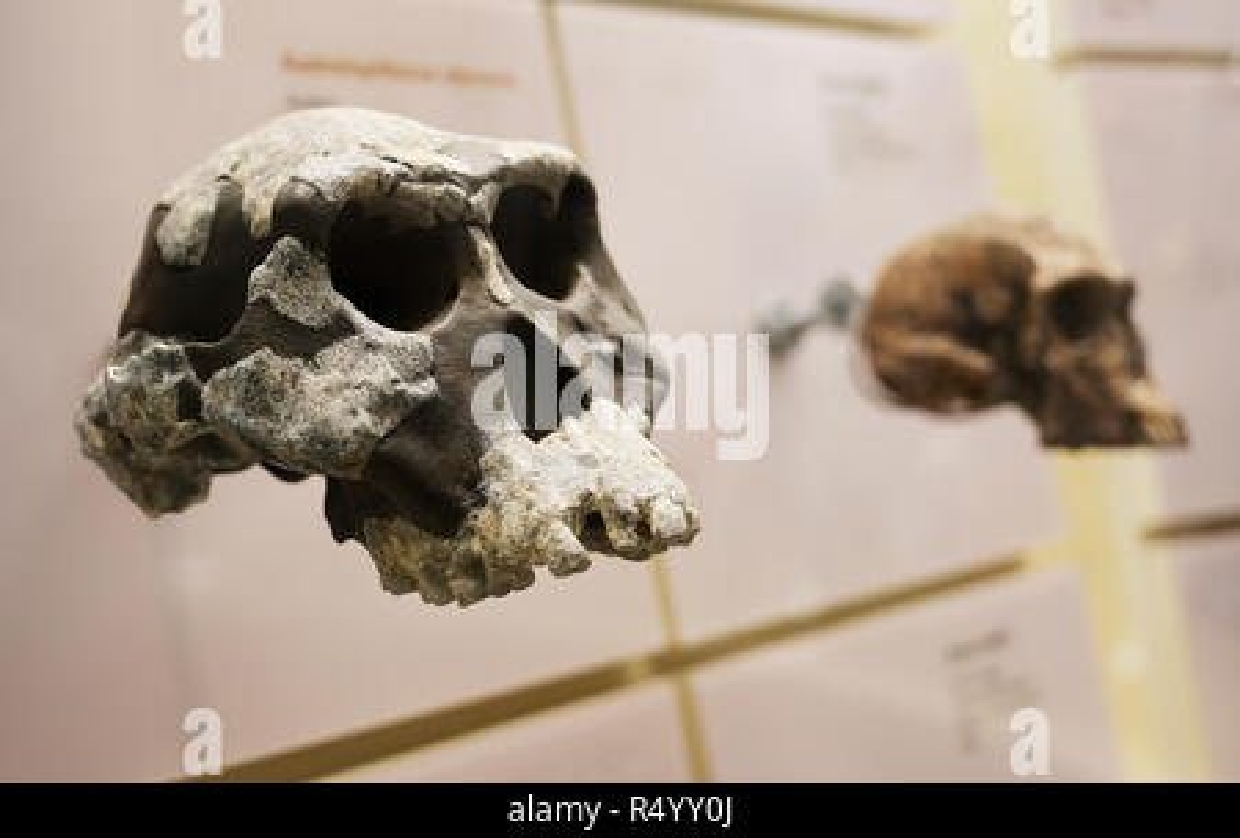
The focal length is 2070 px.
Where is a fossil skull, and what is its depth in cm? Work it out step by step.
Location: (381, 351)
Endpoints: (144, 252), (684, 489)
Span in pixels = sqrt((684 - 144)^2 + (489 - 252)^2) = 590 px
Real span: about 15.5 cm
Distance = focal length * real span / span in pixels = 2070 * 15.5 / 590 = 54.4 cm
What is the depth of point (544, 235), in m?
0.59
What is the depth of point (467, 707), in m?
0.69
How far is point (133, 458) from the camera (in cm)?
59.7
